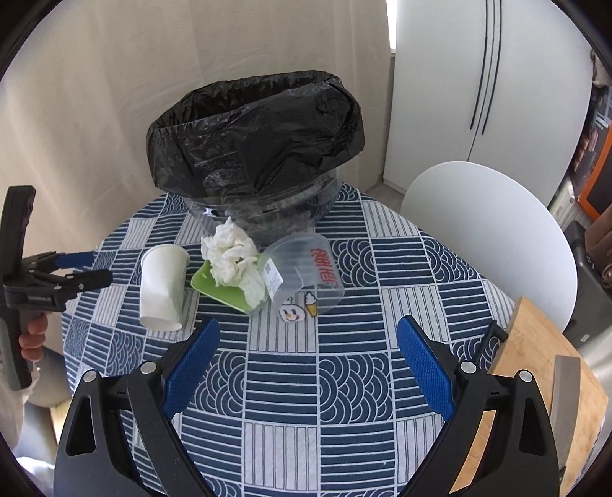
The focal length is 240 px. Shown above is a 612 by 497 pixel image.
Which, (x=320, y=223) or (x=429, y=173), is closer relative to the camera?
(x=320, y=223)

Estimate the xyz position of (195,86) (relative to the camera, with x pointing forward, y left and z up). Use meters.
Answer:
(0.459, 0.293, 0.449)

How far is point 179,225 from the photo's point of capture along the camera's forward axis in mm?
359

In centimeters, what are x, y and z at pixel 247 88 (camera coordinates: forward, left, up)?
(30.7, 9.4, 27.2)

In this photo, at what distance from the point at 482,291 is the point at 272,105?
1.021ft

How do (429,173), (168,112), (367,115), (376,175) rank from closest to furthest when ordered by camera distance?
(168,112) < (429,173) < (367,115) < (376,175)

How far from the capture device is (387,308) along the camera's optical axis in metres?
0.245

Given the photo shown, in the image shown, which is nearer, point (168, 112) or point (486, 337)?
point (486, 337)

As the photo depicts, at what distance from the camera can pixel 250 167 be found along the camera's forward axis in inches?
7.31

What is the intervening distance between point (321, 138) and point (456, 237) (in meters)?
0.334

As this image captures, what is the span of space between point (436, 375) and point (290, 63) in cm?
85.5

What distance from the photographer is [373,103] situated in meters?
0.966

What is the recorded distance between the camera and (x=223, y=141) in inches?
6.58

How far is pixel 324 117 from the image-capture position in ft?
0.568

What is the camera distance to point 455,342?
0.208 meters

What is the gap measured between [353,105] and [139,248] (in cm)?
39.2

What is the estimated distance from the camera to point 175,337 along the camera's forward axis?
0.789 feet

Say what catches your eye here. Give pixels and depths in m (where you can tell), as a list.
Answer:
- plastic cup (306, 272): 0.198 m
- paper cup (162, 283): 0.223 m
- wooden cutting board (542, 386)
- knife (569, 405)
- white chair (493, 233): 0.315 m
